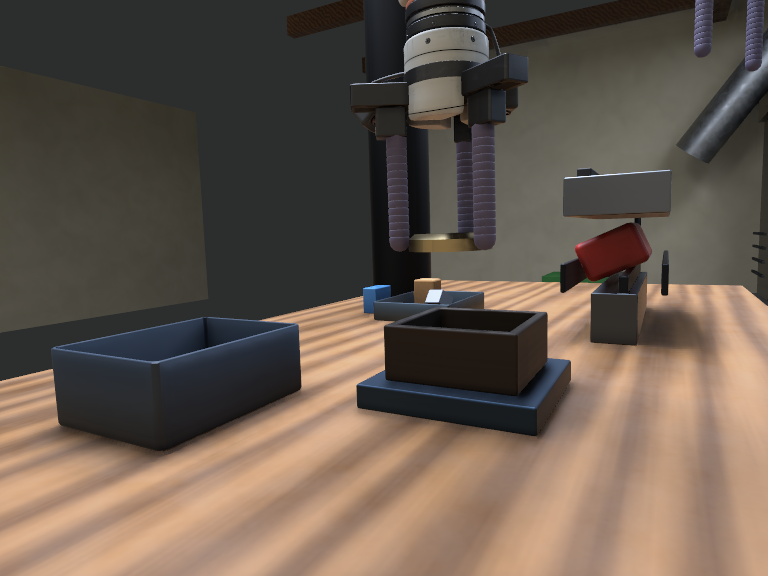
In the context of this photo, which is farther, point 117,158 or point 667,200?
point 117,158

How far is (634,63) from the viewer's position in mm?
5108

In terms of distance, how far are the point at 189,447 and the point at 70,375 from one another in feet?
0.364

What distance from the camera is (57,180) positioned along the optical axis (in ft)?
20.835

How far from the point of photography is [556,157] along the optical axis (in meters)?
5.554

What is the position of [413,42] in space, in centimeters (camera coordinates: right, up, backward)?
(2.3, 19.0, -39.6)

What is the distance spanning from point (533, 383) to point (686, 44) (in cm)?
579.1

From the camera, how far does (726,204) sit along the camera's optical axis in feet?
15.974

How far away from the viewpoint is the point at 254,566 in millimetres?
215

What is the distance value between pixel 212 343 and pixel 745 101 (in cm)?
500.7

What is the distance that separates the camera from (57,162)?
249.82 inches

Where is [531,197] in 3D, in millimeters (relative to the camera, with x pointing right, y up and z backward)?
(1644, 1009, -5726)

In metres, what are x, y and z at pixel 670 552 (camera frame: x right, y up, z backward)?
(0.120, -0.111, -0.216)

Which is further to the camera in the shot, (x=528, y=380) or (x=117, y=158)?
(x=117, y=158)

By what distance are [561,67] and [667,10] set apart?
4.005 feet

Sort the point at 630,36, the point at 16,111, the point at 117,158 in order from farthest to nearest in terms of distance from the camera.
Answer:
the point at 117,158
the point at 16,111
the point at 630,36

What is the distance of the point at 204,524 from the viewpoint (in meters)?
0.248

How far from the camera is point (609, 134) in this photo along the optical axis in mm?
5283

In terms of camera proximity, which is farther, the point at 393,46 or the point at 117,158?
the point at 117,158

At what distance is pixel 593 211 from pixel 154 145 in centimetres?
808.3

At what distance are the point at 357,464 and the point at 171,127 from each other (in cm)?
852.3

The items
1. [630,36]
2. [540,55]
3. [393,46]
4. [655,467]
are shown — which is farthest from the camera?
[540,55]

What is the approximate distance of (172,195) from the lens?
7.830 m
